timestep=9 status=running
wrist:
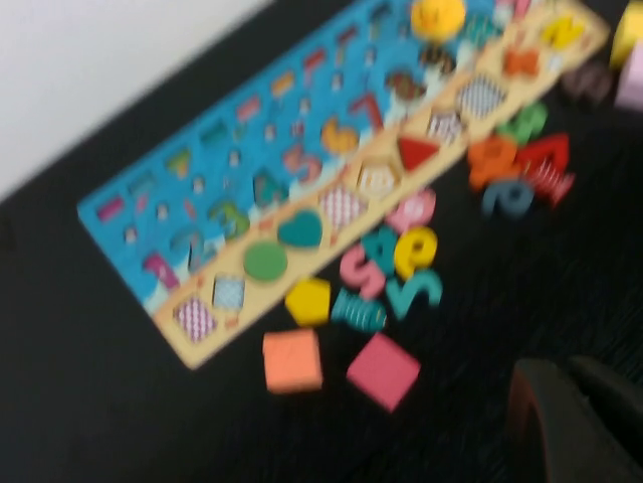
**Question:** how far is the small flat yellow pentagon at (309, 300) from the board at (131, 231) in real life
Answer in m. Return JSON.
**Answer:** {"estimate_m": 0.166}

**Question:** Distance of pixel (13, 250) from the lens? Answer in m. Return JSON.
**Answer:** {"estimate_m": 0.528}

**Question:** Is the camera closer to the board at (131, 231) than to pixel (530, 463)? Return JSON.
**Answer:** {"estimate": false}

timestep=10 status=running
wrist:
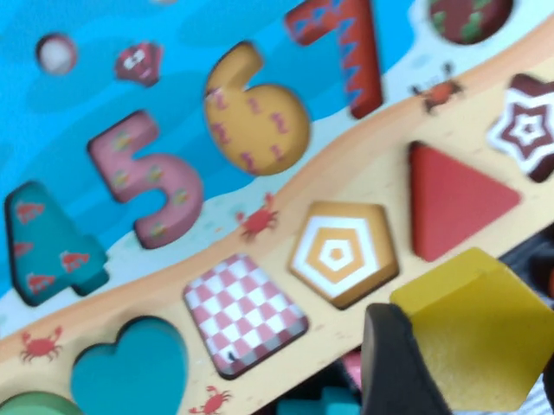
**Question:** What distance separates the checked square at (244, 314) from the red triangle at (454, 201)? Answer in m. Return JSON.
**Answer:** {"estimate_m": 0.080}

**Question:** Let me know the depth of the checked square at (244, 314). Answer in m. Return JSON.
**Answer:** {"estimate_m": 0.179}

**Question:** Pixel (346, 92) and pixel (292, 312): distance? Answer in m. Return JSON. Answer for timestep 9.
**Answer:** {"estimate_m": 0.206}

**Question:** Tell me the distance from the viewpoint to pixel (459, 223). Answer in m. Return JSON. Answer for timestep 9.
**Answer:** {"estimate_m": 0.485}

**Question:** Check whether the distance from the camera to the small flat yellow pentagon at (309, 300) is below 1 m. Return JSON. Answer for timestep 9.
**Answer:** {"estimate": true}

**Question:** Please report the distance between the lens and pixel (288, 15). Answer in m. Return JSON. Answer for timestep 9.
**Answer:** {"estimate_m": 0.593}

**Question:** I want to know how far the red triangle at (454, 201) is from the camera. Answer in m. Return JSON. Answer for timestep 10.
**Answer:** {"estimate_m": 0.176}

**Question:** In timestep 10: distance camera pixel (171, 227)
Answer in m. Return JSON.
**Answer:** {"estimate_m": 0.173}

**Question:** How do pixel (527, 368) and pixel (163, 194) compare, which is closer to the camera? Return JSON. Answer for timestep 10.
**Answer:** {"estimate": "pixel (527, 368)"}

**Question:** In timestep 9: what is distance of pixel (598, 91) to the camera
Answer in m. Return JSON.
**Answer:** {"estimate_m": 0.515}

